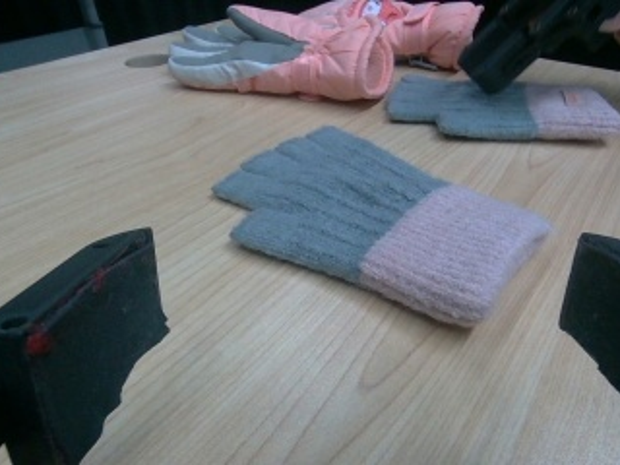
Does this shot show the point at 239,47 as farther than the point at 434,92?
Yes

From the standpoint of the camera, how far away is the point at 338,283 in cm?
18.0

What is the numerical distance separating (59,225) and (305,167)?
132 millimetres

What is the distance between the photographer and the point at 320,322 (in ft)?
0.54

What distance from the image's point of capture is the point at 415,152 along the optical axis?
0.897ft

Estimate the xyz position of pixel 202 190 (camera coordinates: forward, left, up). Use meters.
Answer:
(0.242, 0.061, 0.024)

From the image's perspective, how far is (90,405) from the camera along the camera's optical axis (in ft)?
0.23

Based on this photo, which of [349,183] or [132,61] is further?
[132,61]

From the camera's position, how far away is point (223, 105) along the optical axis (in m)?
0.34

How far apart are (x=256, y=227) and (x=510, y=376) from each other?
121mm

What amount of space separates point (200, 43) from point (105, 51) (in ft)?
0.52

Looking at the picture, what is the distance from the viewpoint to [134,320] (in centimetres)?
8.5

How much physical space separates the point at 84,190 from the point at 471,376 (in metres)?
0.22

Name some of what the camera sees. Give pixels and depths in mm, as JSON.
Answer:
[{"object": "pink cuff", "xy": [456, 252], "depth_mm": 165}]

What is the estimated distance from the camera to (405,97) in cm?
32.0

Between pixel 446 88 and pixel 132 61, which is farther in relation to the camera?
pixel 132 61

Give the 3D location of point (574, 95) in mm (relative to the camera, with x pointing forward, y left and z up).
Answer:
(299, -193, 99)

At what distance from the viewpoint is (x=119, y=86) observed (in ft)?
1.27
